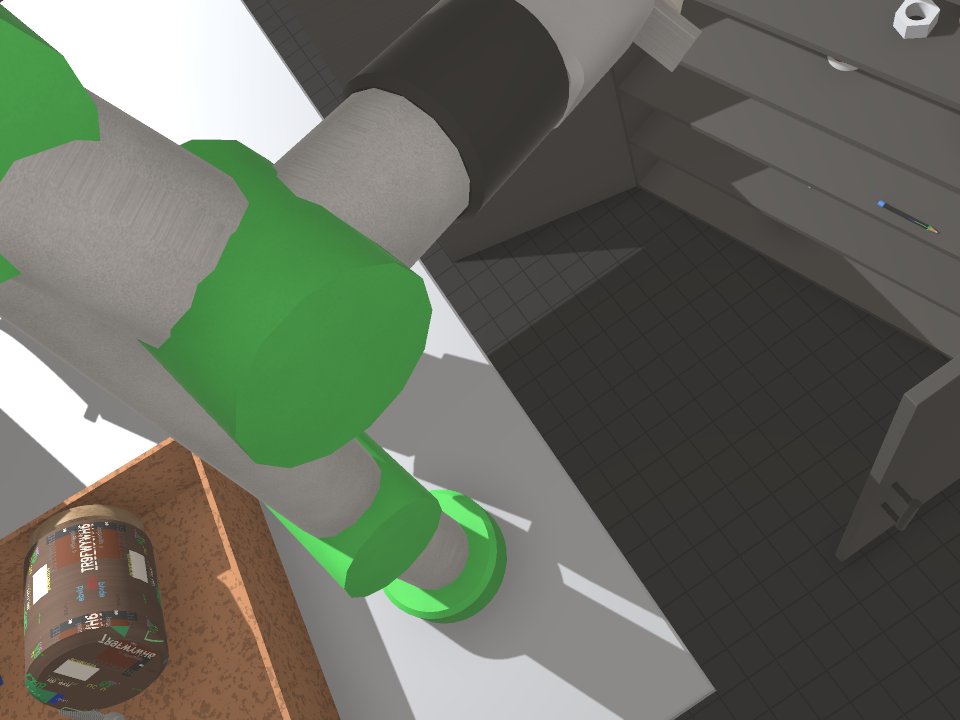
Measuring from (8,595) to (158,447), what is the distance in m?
0.207

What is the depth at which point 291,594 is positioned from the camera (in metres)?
0.654

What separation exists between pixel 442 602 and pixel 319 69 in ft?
5.523

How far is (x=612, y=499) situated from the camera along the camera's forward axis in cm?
145.3

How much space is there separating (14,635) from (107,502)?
0.479 ft

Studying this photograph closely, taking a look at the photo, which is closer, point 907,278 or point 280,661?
point 280,661

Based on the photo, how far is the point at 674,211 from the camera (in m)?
1.623

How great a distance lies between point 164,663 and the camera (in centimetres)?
61.4

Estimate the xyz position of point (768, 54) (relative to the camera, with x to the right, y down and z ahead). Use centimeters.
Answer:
(38.8, -41.1, 118.8)

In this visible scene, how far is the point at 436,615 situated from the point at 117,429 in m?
0.350

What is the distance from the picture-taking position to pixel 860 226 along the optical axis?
4.442 feet

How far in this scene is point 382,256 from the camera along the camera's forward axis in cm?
23.2

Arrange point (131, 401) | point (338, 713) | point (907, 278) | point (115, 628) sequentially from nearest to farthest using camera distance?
1. point (131, 401)
2. point (115, 628)
3. point (338, 713)
4. point (907, 278)

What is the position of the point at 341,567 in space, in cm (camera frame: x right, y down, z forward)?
(-6.9, 10.4, 44.2)

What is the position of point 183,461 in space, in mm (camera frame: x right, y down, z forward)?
(-227, 78, 677)

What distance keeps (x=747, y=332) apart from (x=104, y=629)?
46.38 inches

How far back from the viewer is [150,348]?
0.244 m

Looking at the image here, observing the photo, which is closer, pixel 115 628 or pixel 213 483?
pixel 115 628

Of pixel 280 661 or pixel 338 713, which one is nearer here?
pixel 280 661

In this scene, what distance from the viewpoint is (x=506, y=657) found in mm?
597

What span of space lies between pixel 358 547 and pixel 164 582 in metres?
0.324

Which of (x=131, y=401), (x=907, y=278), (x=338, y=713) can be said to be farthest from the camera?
(x=907, y=278)

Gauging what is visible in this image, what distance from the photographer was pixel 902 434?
2.499 feet
